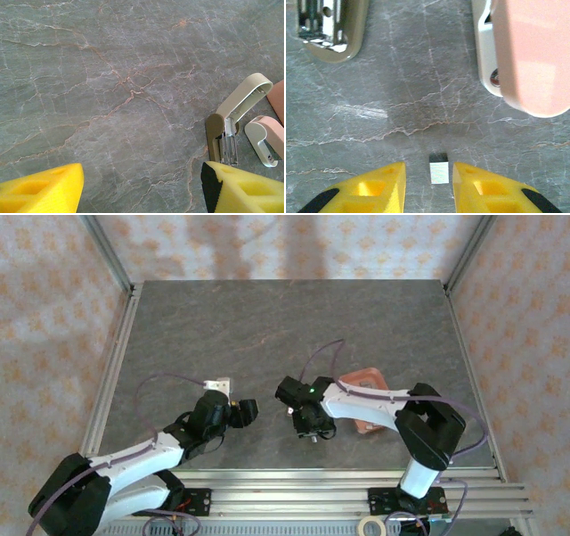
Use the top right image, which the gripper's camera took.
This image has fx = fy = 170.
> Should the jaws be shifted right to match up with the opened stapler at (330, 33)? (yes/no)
no
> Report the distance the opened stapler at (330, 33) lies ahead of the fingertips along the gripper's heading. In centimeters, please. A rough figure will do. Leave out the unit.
1
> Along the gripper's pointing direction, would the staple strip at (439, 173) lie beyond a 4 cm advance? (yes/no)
no
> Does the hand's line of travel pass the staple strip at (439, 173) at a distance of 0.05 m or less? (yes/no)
yes
